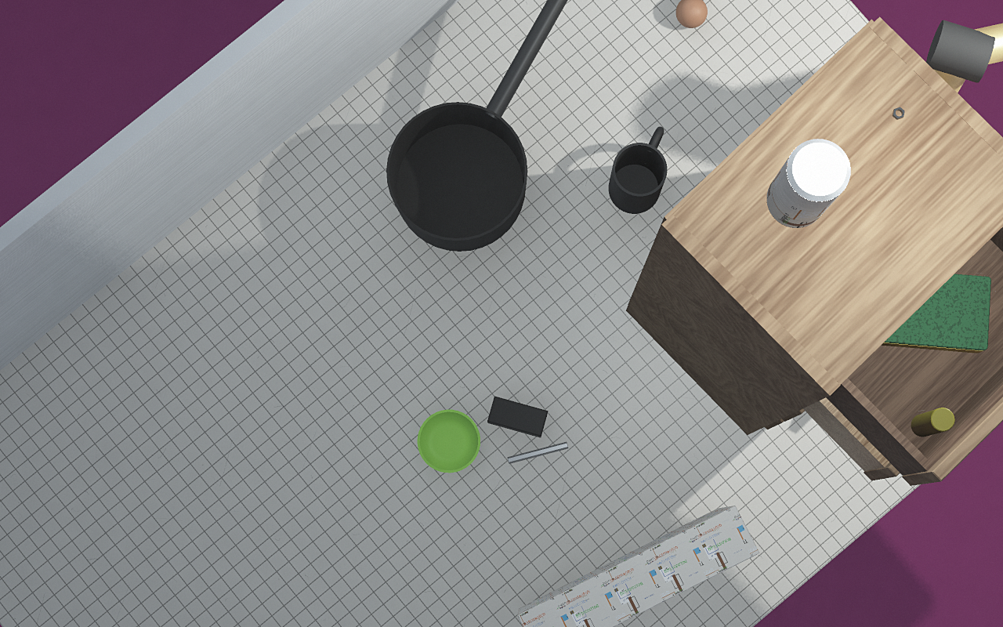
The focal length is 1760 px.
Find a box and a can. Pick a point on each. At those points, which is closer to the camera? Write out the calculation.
Box: pixel (646, 574), depth ≈ 195.0 cm
Can: pixel (808, 183), depth ≈ 145.4 cm
Comparison: 145.4 < 195.0
Closer to the camera: can
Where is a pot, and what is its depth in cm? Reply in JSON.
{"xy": [466, 161], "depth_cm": 220.7}
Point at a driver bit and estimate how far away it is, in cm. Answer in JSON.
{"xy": [537, 452], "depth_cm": 215.6}
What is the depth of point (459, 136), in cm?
221.1
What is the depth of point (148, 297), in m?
2.196
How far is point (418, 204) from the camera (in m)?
2.201
